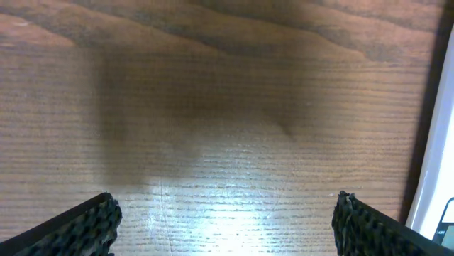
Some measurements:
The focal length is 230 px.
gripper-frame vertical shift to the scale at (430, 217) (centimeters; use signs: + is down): 3
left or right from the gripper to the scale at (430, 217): right
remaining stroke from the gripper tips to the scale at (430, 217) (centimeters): 3
